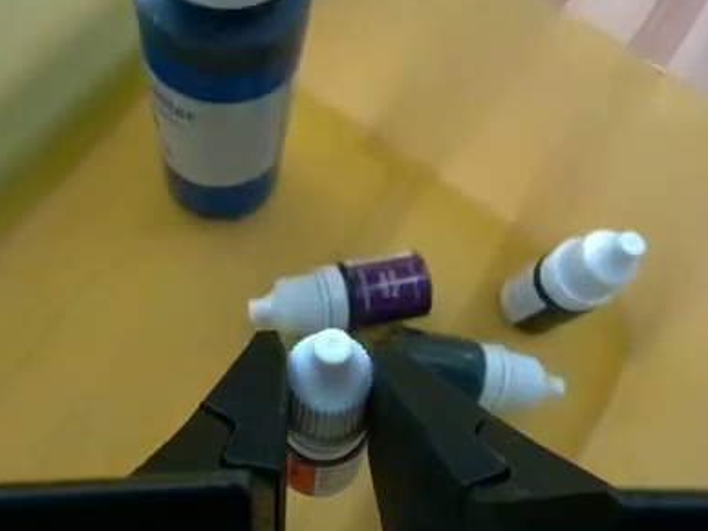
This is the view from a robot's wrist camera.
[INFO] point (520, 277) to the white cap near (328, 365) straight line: 9.9 centimetres
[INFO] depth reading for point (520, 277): 17.3 centimetres
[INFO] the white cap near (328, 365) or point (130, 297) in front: the white cap near (328, 365)
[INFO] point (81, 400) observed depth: 15.0 centimetres
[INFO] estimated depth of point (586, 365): 18.4 centimetres
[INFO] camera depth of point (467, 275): 18.5 centimetres
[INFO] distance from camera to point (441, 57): 21.2 centimetres
